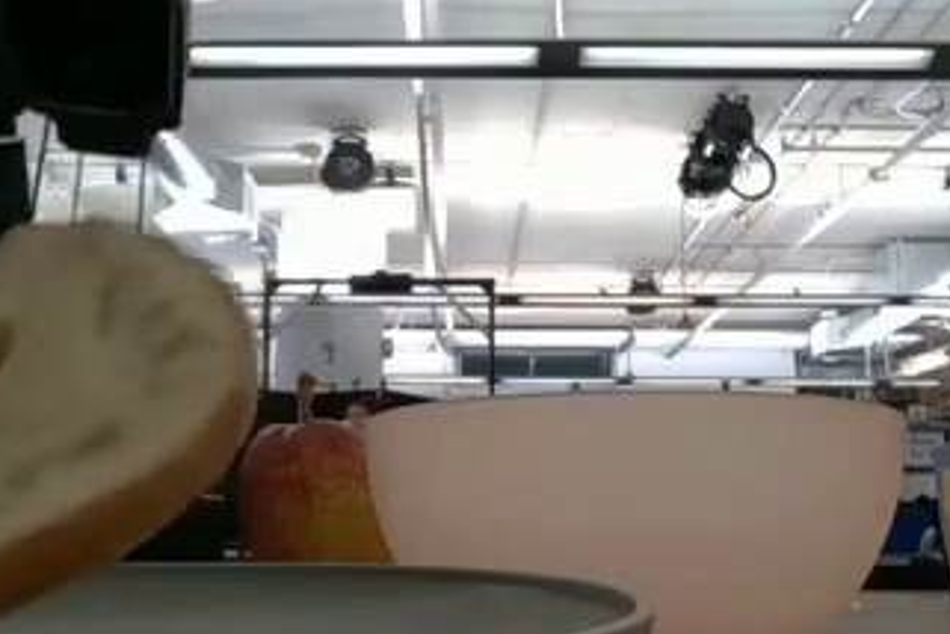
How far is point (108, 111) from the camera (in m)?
0.279
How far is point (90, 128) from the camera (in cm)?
29.0
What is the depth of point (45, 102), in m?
0.274
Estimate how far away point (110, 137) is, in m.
0.294
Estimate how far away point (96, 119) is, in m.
0.288
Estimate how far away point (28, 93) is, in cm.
27.2
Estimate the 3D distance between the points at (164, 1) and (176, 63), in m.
0.018
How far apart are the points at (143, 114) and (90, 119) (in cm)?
1.9
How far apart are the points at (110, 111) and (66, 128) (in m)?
0.020
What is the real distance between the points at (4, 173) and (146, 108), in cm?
5.2
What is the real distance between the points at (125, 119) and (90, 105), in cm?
1.0
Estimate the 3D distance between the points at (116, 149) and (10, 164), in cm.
5.6
